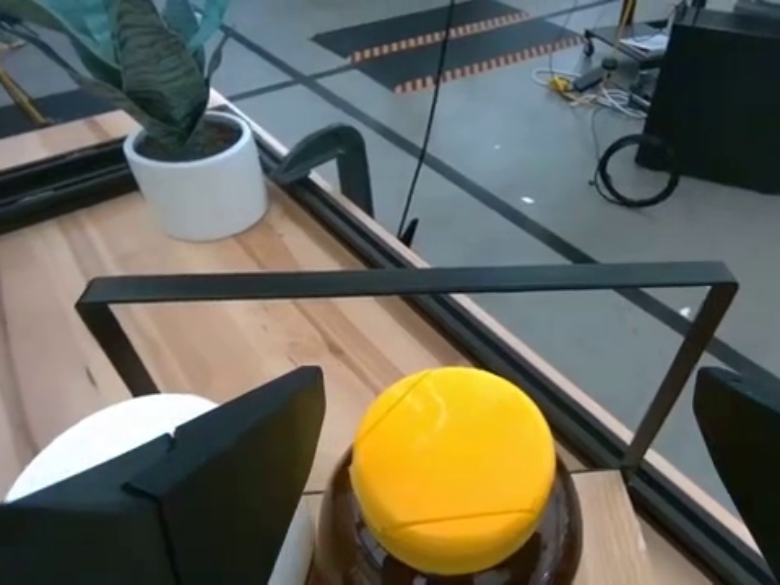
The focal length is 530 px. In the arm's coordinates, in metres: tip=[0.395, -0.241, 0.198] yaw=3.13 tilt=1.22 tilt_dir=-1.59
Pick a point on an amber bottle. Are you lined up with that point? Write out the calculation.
Amber bottle: pixel (455, 447)
Where the gripper would land if it went straight down: (511, 432)
Gap right in the picture ≈ -0.013 m
Gap up in the picture ≈ -0.003 m
Picture right, in the arm's axes = (cos(yaw), sin(yaw)) = (cos(3.13), sin(3.13)) = (-1.000, 0.012)
Picture up, in the arm's axes = (-sin(yaw), cos(yaw)) = (-0.012, -1.000)
Move = gap right × picture right + gap up × picture up = -0.013 × (-1.000, 0.012) + (-0.003) × (-0.012, -1.000) = (0.013, 0.003) m
Goal = tip + move = (0.395, -0.241) + (0.013, 0.003) = (0.408, -0.238) m
Length of the move = √(0.013² + 0.003²) = 0.013 m
Lined up (within 0.02 m)? 0.013 < 0.02, so yes
